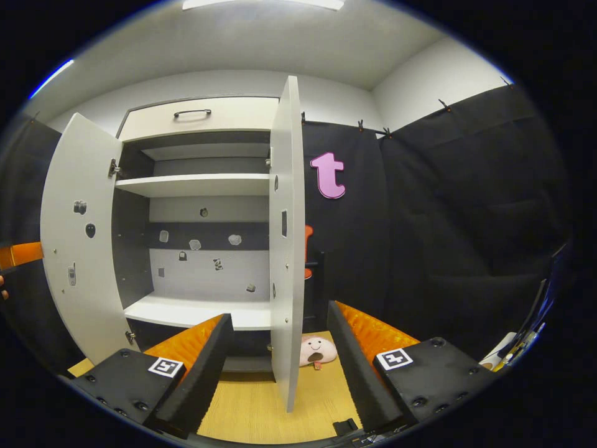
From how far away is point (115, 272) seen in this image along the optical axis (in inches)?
14.57

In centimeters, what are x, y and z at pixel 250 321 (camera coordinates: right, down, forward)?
(-13.3, 32.2, 50.5)

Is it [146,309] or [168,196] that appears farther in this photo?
[168,196]

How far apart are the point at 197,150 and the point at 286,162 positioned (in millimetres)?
491

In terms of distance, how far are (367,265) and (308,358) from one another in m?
0.624

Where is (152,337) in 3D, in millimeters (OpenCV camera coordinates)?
(-522, 477, 464)

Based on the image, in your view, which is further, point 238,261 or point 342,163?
point 342,163

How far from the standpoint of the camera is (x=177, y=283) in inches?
25.31

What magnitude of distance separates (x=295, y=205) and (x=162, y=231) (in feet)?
2.151

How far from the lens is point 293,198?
0.808 ft

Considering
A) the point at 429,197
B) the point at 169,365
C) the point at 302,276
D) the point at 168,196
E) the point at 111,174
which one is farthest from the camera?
the point at 429,197

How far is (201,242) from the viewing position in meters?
0.691

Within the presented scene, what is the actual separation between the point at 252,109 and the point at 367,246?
0.906 metres

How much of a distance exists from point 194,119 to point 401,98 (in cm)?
188.4

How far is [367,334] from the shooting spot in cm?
9.8

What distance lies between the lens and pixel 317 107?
149.0cm

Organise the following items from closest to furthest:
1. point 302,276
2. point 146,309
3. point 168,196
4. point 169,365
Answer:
point 169,365 < point 302,276 < point 146,309 < point 168,196

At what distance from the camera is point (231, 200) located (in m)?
0.735

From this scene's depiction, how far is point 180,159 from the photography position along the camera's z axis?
649 mm

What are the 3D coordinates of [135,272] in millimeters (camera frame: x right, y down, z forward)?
(-550, 190, 494)

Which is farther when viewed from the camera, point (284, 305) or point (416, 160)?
point (416, 160)

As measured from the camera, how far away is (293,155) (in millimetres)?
247

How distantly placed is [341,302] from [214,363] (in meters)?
1.016
